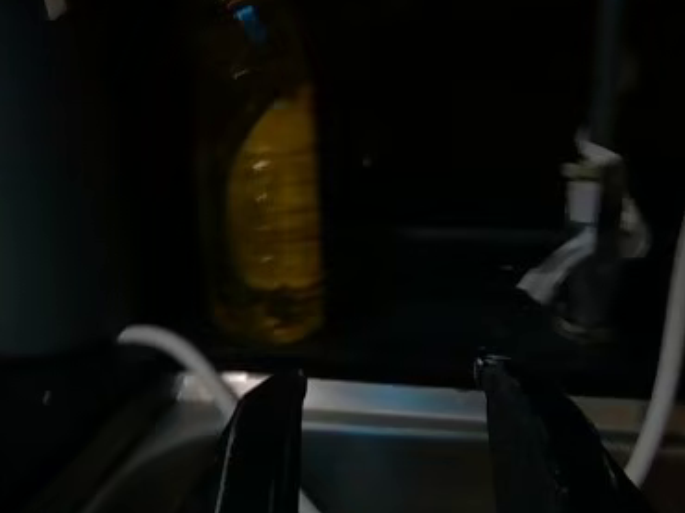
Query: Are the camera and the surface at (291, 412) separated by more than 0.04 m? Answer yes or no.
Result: Yes
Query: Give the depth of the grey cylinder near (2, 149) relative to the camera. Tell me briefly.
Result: 0.423 m or so.
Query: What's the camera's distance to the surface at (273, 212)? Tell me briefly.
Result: Depth: 0.472 m.
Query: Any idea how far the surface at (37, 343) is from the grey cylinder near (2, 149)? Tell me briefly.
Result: About 0.119 m, straight-line.
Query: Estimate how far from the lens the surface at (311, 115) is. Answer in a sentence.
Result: The depth is 0.452 m.
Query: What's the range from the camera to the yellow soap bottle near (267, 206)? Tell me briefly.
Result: Somewhere near 0.472 m.
